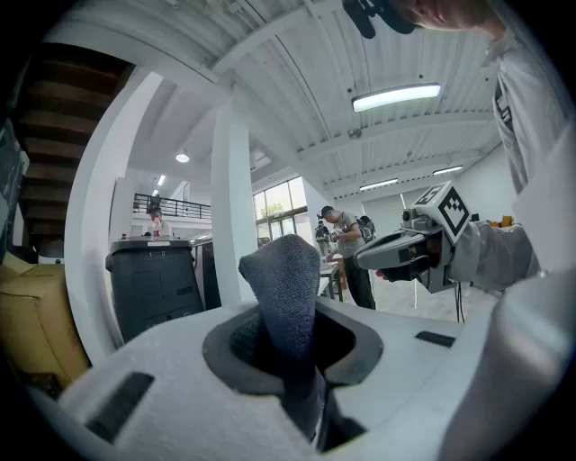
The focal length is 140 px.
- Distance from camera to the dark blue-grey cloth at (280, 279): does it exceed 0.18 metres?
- no
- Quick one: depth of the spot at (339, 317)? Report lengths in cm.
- 7.0 centimetres
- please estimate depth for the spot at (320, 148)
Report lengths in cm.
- 211.8 centimetres
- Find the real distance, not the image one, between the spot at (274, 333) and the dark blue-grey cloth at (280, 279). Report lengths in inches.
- 1.5 inches
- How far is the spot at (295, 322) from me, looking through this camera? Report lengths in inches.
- 3.0 inches
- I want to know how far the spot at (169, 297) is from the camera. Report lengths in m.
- 0.590 metres
